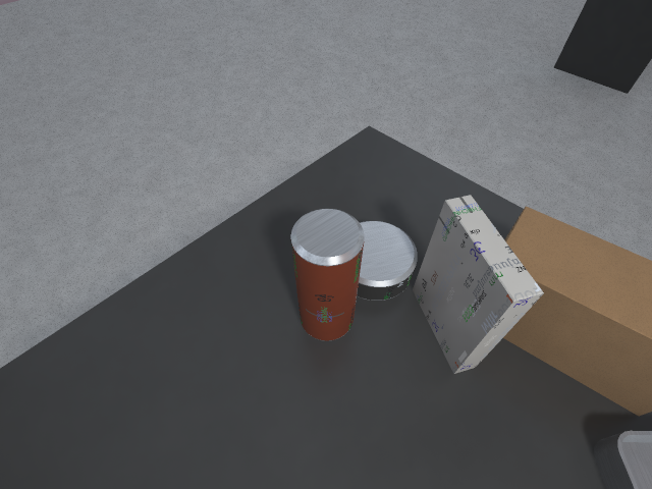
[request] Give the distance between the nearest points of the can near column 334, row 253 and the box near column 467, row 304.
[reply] About 6.9 cm
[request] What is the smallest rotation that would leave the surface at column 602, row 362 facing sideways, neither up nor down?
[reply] About 0°
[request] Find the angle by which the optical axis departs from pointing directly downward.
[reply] About 38°
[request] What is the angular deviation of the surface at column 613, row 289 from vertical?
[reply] About 90°
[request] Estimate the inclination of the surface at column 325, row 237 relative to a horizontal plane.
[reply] About 0°
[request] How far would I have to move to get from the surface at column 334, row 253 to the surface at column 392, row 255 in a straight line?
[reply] About 13.7 cm
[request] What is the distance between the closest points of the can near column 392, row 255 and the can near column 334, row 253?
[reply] About 0.9 cm
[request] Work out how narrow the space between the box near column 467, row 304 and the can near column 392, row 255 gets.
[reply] About 0.6 cm
